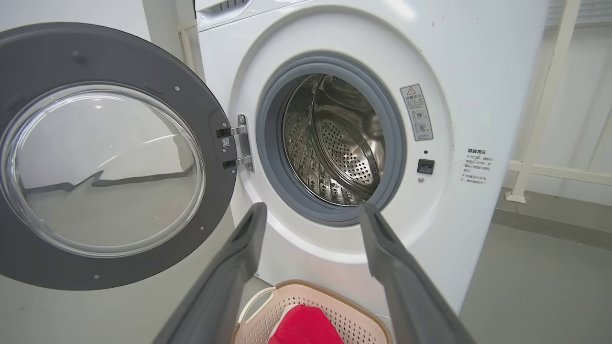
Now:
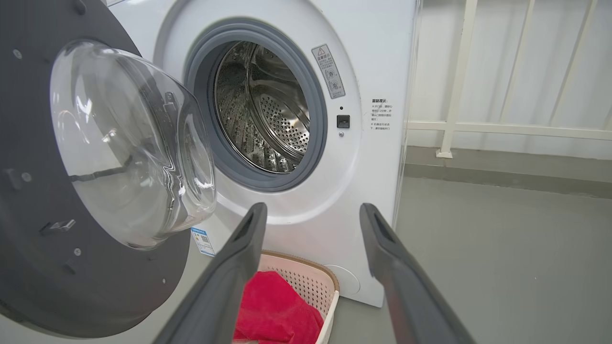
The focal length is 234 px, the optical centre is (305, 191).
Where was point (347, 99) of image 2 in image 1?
[434, 144]
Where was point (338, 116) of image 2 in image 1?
[421, 160]
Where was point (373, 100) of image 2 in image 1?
[469, 150]
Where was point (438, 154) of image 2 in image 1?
[508, 196]
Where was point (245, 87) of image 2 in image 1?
[309, 112]
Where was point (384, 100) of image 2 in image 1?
[483, 152]
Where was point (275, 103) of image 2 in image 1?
[337, 129]
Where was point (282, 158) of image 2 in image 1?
[336, 185]
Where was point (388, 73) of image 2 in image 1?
[493, 123]
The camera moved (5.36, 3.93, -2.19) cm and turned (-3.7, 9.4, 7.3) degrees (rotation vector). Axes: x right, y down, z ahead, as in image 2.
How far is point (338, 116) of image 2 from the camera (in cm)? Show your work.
Same point in image 1: (421, 160)
Lens distortion: small
Corrected for the turn = (421, 160) rotated by (3.7, -9.4, -7.3) degrees = (372, 135)
Disparity in x = 372 − 338 = 34 px
Pixels from centre = 372 − 305 = 67 px
Depth = (focal length × move right − pixels from centre × move ahead) / disparity = (234 × 5.36 − 67 × (-2.19)) / 34 = (1254.24 − (-146.73)) / 34 = 1400.97 / 34 = 41.2 cm
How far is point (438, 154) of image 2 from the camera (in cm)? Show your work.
Same point in image 1: (508, 196)
Lens distortion: too large to triangulate
Estimated depth ≈ 119.9 cm
